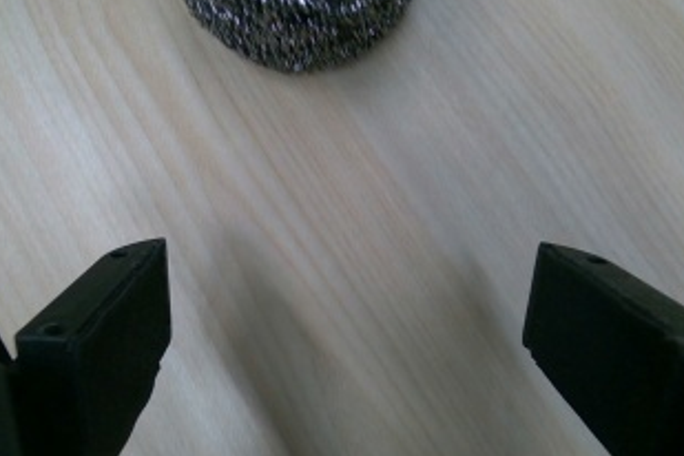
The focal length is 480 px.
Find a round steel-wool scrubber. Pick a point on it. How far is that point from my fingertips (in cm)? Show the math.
Where the fingertips would meet: at (338, 257), depth ~ 11.2 cm
Round steel-wool scrubber: at (299, 14), depth ~ 9.9 cm
Forward = object depth - fingertip depth = 9.9 - 11.2 = -1.3 cm
Right of the fingertips ~ -0.9 cm
Down from the fingertips ~ -5.1 cm
Straight-line distance = sqrt(forward**2 + right**2 + down**2) = sqrt((-1.3)**2 + (-0.9)**2 + (-5.1)**2) = 5.3 cm
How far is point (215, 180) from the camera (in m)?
0.12
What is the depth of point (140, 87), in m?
0.13
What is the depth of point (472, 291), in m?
0.12
